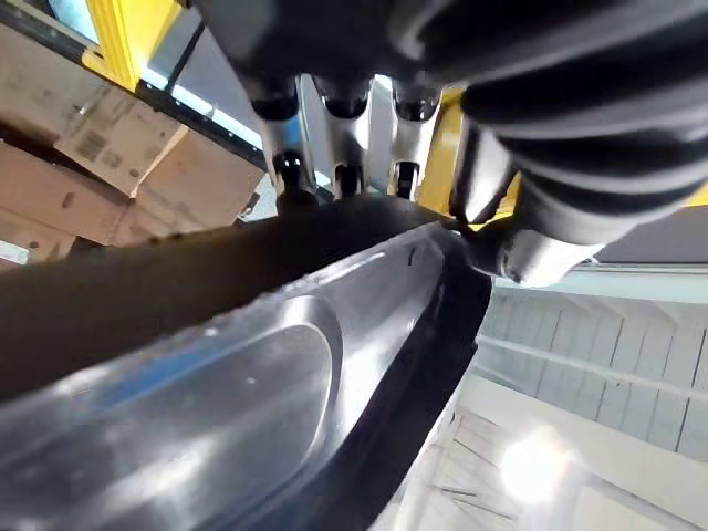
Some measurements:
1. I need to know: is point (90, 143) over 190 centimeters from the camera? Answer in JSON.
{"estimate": false}
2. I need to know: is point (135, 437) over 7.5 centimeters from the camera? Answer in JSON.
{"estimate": true}
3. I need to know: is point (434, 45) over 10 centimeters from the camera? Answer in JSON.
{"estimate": false}
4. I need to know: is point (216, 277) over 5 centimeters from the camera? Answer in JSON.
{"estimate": true}
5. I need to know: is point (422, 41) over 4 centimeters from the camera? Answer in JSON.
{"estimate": true}
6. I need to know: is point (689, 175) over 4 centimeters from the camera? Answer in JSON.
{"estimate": true}
